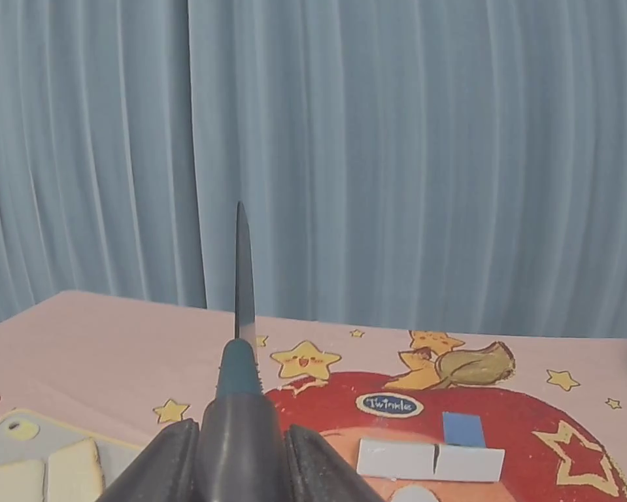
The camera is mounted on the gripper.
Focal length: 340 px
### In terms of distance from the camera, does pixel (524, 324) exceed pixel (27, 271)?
nope

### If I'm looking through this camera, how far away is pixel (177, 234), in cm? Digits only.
100.6

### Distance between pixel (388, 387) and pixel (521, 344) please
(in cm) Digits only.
21.3

